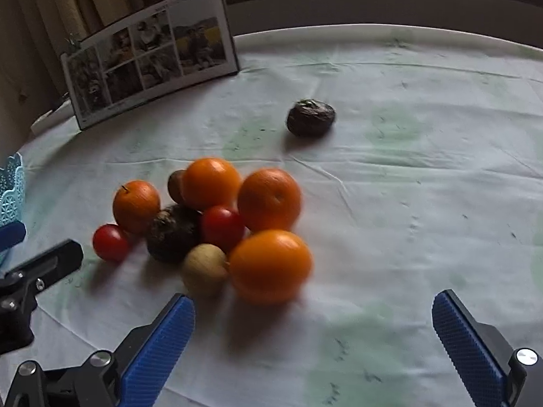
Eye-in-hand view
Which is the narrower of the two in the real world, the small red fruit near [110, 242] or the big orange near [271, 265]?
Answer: The small red fruit.
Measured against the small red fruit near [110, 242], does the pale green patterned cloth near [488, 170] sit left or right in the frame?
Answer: Right.
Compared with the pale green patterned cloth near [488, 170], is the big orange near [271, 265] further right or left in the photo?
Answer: Left.
